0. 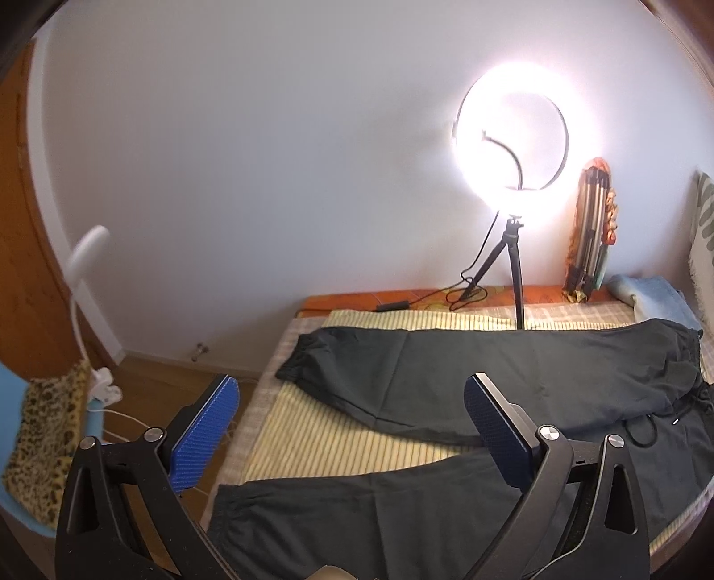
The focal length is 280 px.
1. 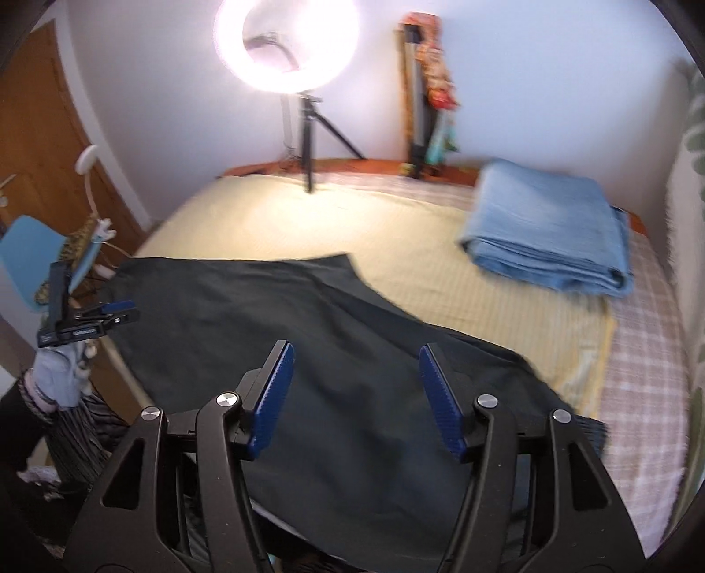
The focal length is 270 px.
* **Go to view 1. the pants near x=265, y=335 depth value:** 31.5 centimeters.
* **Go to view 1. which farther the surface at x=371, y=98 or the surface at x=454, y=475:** The surface at x=371, y=98.
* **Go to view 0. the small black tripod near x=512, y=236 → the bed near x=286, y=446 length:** 52.4 centimeters.
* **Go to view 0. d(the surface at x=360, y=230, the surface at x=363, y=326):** 20.2 centimeters.
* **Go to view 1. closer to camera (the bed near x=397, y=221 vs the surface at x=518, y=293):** The surface at x=518, y=293.
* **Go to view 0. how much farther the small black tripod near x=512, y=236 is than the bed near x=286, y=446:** 11.0 centimeters.
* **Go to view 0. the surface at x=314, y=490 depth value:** 27.2 centimeters.
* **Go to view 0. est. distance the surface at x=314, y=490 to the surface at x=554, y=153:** 66.2 centimeters.
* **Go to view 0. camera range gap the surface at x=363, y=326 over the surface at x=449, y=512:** 31.9 centimeters.
